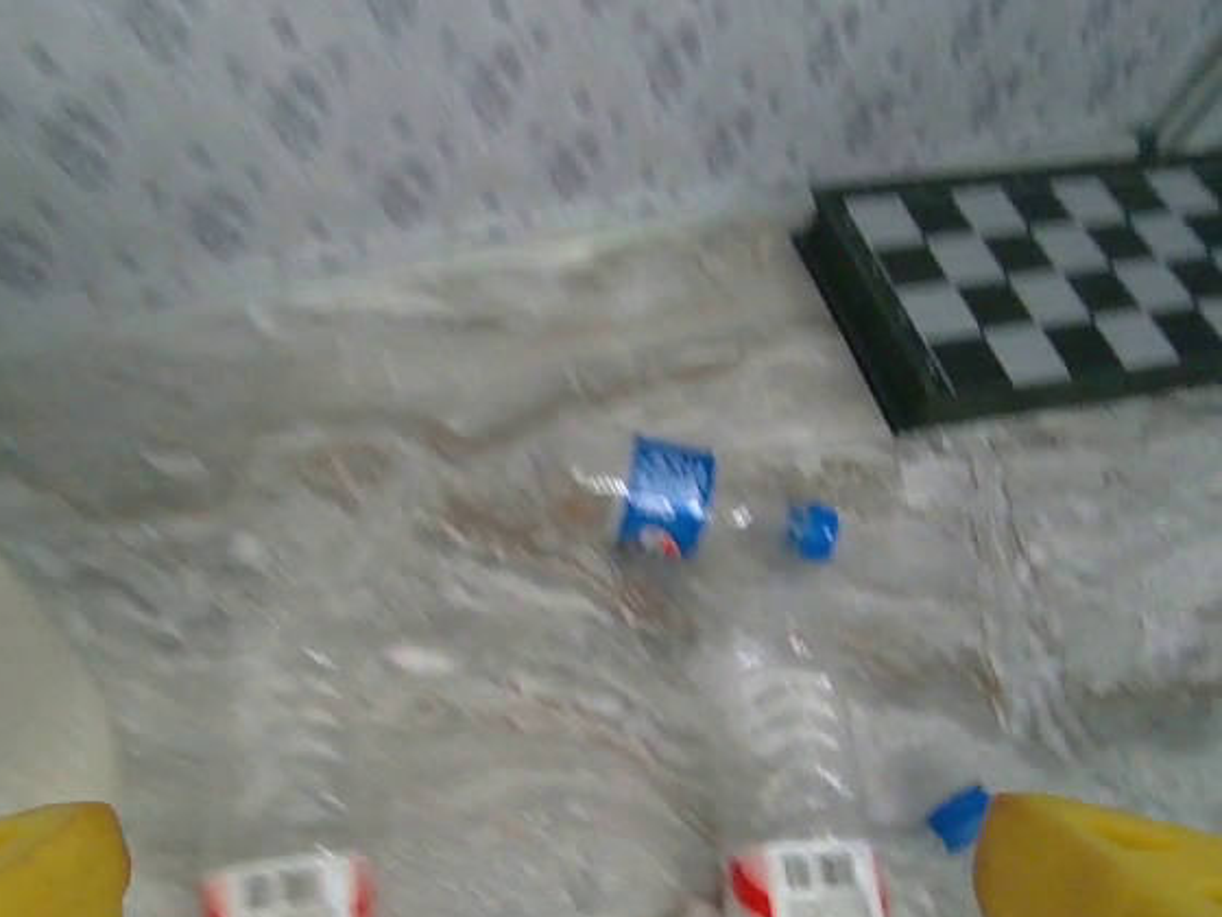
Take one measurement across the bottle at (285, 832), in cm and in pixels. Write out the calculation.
Real size ≈ 7.0 cm
Edges: (208, 832), (365, 832)
Size in the image = 365 − 208 = 157 px
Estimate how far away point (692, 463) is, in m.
0.429
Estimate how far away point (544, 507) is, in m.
0.477
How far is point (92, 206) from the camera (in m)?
0.481
